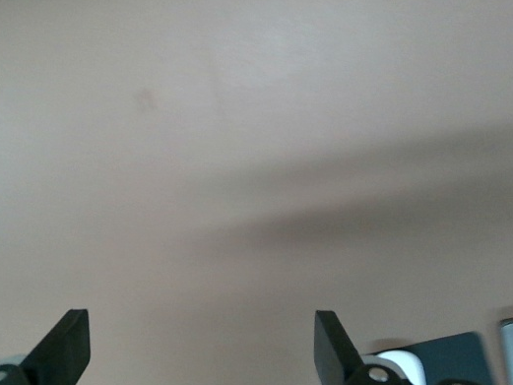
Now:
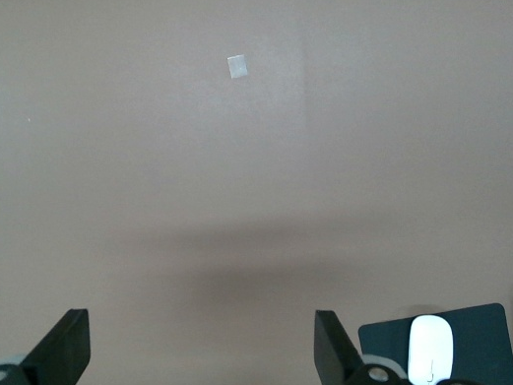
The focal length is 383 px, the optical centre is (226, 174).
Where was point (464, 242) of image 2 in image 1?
[426, 268]
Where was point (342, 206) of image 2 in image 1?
[281, 241]
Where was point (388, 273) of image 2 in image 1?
[343, 307]
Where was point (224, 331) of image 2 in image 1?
[181, 375]
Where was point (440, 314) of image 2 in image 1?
[409, 348]
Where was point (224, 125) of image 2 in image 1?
[143, 167]
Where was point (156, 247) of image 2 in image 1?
[99, 298]
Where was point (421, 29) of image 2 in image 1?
[345, 28]
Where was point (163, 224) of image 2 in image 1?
[102, 275]
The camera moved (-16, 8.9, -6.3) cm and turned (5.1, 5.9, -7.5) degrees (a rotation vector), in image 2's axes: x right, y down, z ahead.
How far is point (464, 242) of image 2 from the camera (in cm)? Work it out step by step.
Match in image 1: (426, 268)
Lens distortion: small
With the camera's turn undone = (426, 268) rotated by (-5.1, -5.9, 7.5) degrees = (367, 322)
Parallax in x = 367 - 464 = -97 px
Pixels from centre = 367 - 226 = 141 px
Depth = (focal length × move right - pixels from centre × move ahead) / parallax = (383 × (-16) - 141 × (-6.3)) / (-97) = (-6128 - (-888.3)) / (-97) = -5239.7 / (-97) = 54.0 cm
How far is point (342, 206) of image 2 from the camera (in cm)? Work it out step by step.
Match in image 1: (281, 241)
Lens distortion: small
With the camera's turn undone = (281, 241) rotated by (-5.1, -5.9, 7.5) degrees = (230, 280)
Parallax in x = 230 - 342 = -112 px
Pixels from centre = 230 - 226 = 4 px
Depth = (focal length × move right - pixels from centre × move ahead) / parallax = (383 × (-16) - 4 × (-6.3)) / (-112) = (-6128 - (-25.2)) / (-112) = -6102.8 / (-112) = 54.5 cm
